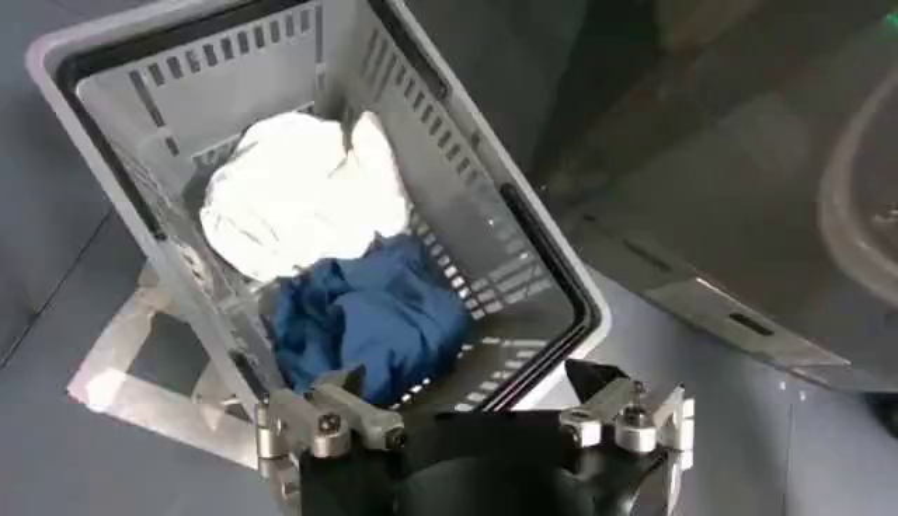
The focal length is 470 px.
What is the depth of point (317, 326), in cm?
49.6
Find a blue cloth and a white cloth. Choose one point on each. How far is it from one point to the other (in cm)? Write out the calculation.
Blue cloth: at (372, 316), depth ≈ 46.2 cm
White cloth: at (302, 189), depth ≈ 51.8 cm
Offset in the image plane ≈ 16.1 cm
Depth offset = 51.8 - 46.2 = 5.6 cm
Total distance = sqrt(offset in the image plane^2 + depth offset^2) = sqrt(16.1^2 + 5.6^2) = 17.0 cm
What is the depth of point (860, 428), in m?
0.81
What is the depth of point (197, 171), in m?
0.54
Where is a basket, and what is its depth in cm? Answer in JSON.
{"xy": [563, 282], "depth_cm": 43.8}
